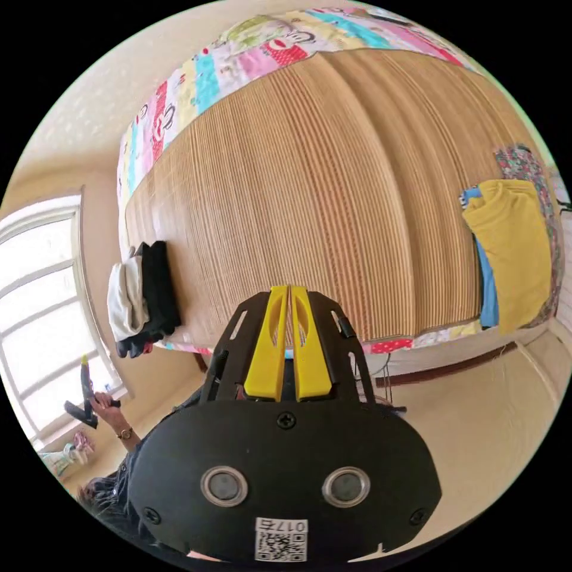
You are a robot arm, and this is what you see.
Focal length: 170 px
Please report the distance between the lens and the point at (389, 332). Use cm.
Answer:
29cm
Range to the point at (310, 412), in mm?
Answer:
47mm
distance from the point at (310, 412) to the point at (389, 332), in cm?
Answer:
31cm
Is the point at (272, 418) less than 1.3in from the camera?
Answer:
nope
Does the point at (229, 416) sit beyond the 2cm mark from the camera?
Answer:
yep
